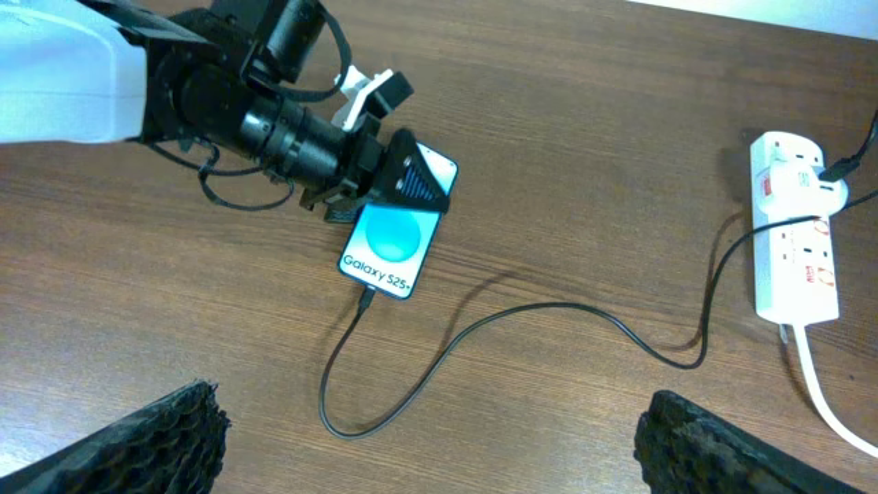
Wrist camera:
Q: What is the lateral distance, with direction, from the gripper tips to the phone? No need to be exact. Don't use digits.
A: left five centimetres
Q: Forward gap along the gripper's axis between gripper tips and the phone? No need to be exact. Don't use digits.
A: thirty centimetres
